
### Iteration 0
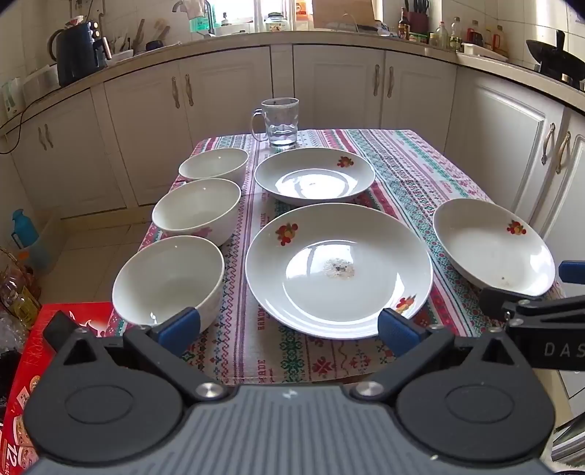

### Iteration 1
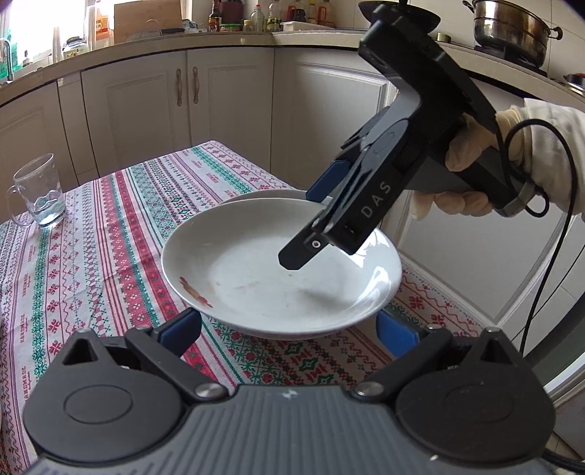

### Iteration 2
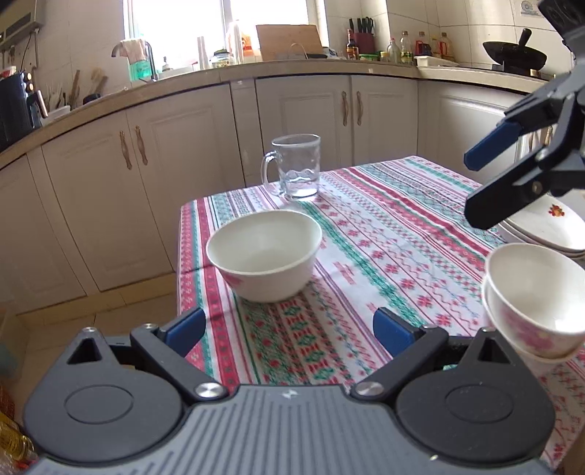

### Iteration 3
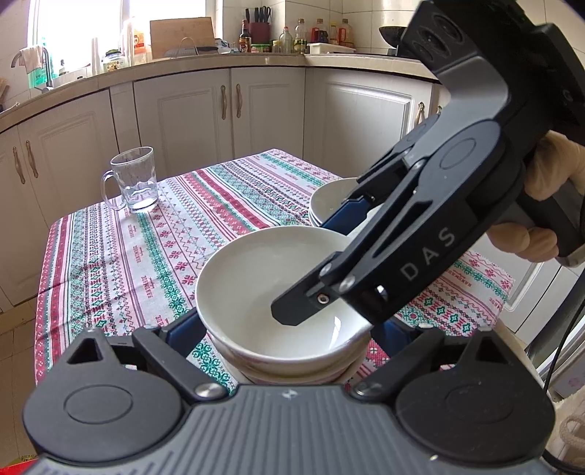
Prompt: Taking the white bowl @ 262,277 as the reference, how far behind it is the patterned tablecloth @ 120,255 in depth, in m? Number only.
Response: 0.136

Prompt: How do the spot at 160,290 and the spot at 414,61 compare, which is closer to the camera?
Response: spot at 160,290

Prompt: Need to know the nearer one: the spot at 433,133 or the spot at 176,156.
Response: spot at 433,133

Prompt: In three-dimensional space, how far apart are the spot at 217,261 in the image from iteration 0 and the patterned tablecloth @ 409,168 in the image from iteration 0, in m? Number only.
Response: 0.406

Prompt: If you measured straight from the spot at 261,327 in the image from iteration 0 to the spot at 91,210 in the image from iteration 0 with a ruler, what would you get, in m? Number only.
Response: 1.518

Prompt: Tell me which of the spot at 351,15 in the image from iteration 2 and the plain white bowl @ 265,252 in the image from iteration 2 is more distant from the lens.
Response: spot at 351,15 in the image from iteration 2

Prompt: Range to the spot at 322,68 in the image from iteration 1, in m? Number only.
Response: 0.780

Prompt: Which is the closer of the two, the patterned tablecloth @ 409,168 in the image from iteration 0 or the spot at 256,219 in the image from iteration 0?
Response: spot at 256,219 in the image from iteration 0

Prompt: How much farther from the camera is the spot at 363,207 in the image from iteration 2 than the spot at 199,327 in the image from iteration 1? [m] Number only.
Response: 0.275

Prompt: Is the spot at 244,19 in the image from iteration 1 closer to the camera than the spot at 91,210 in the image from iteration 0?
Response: yes

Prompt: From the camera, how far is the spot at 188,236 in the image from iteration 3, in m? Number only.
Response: 0.366

